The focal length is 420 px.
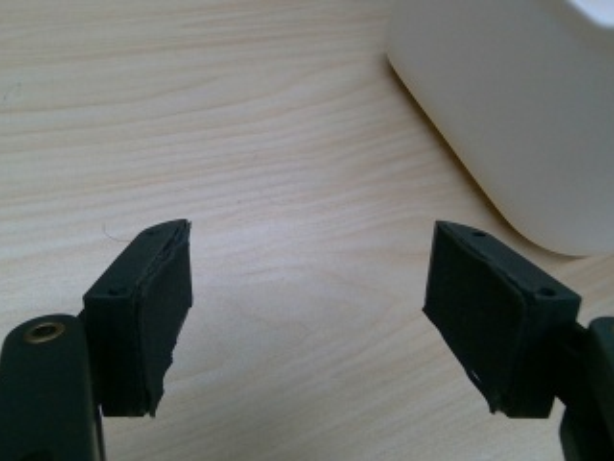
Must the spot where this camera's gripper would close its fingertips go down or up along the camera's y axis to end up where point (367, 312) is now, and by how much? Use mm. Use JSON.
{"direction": "down", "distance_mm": 24}

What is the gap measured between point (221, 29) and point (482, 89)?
0.490ft

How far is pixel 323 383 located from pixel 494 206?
122 millimetres

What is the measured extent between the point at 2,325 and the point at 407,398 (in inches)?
5.60

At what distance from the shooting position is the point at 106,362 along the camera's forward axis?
6.8 cm

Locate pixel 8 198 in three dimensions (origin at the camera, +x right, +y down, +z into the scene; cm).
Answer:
(-12.0, -1.3, 15.8)

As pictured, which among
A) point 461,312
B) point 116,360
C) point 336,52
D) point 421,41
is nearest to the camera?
point 116,360

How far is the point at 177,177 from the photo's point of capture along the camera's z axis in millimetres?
179

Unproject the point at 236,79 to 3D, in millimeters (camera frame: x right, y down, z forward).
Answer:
(-38, -80, 220)

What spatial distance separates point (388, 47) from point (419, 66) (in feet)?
0.095

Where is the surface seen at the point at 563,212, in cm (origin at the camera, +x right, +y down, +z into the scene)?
(9.9, -0.7, 16.9)

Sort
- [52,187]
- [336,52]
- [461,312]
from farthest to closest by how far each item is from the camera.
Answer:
1. [336,52]
2. [52,187]
3. [461,312]

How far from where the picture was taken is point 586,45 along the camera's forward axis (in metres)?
0.137

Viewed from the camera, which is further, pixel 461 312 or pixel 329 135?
pixel 329 135

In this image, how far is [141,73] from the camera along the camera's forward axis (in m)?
0.209

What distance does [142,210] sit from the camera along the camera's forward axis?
0.550 ft

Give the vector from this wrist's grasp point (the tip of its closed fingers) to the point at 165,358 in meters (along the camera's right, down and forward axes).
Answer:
(-0.028, 0.017, -0.035)

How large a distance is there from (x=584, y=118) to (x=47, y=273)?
7.74 inches

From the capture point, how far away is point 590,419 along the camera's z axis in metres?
0.065

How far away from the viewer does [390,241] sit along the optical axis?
7.24 inches

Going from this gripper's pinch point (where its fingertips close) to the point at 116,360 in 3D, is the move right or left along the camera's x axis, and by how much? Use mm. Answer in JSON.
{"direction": "left", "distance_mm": 33}

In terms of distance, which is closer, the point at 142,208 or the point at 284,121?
the point at 142,208

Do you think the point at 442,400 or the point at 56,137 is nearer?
the point at 442,400

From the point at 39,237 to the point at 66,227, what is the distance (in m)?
0.010

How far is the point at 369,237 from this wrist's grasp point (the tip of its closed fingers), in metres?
0.073

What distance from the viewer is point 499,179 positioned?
187 mm

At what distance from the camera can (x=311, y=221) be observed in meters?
0.181
